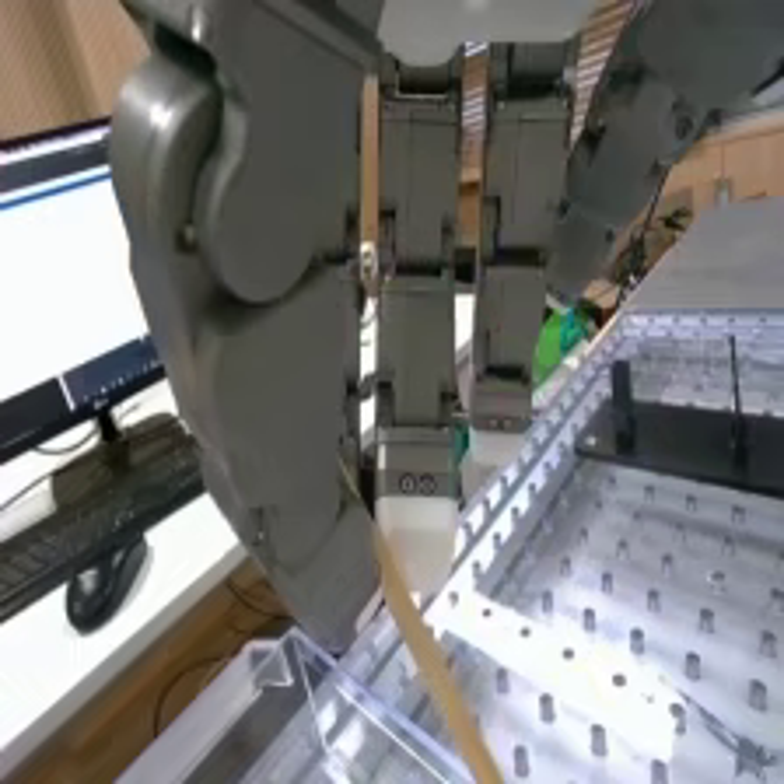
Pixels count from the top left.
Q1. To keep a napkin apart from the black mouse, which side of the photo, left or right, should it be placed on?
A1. right

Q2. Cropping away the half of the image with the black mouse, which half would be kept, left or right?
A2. right

